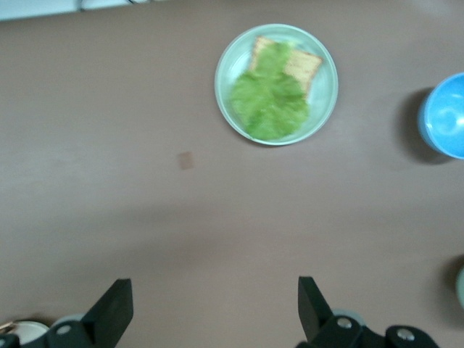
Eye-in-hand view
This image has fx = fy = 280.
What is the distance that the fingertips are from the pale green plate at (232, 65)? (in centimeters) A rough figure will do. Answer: 40 centimetres.
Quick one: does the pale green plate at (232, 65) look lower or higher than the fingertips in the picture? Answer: Higher.
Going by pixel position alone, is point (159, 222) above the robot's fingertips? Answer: Yes.
